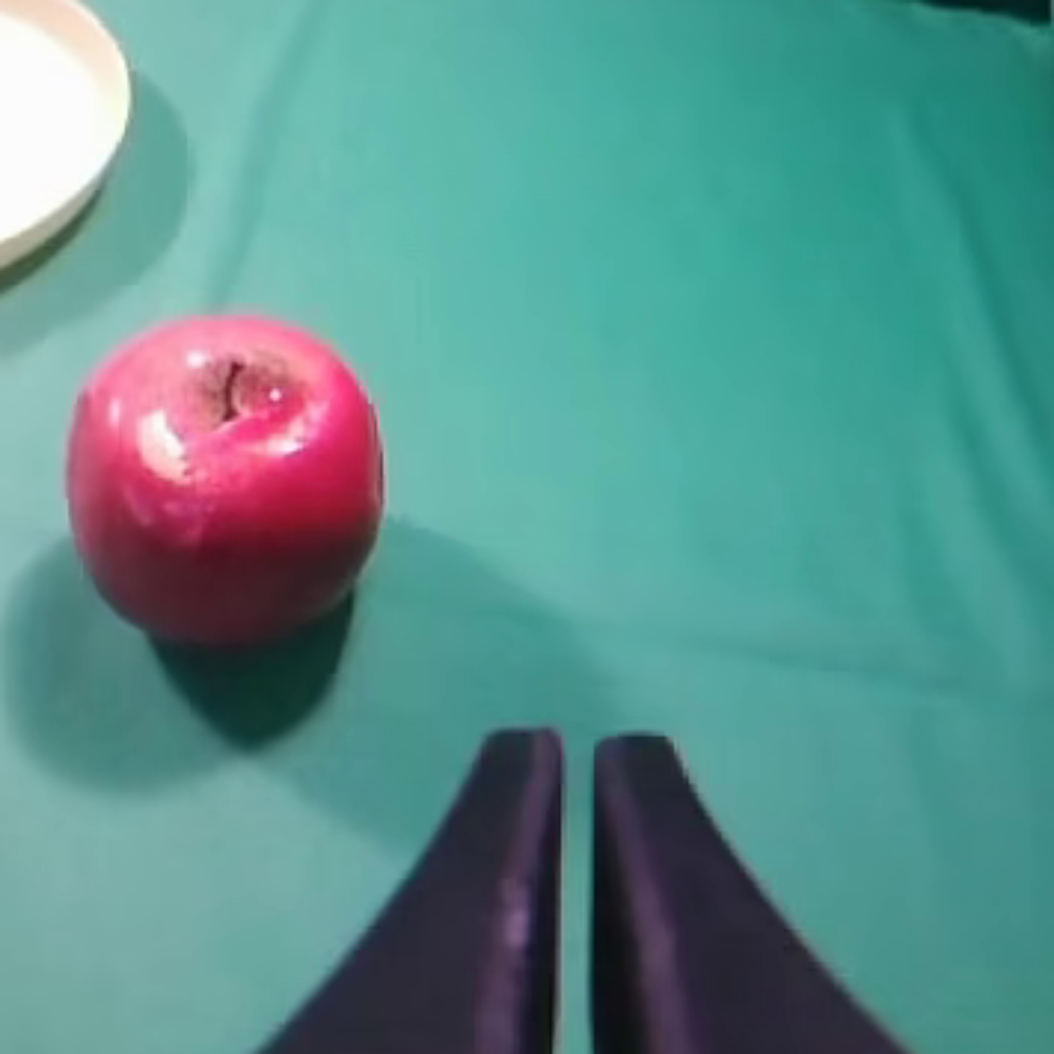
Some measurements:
<question>Looking at the gripper camera image, is the apple narrower than 2 inches? (yes/no)</question>
<answer>No.</answer>
<question>Which horizontal direction must the apple itself travel to be centred in the picture?</question>
<answer>right</answer>
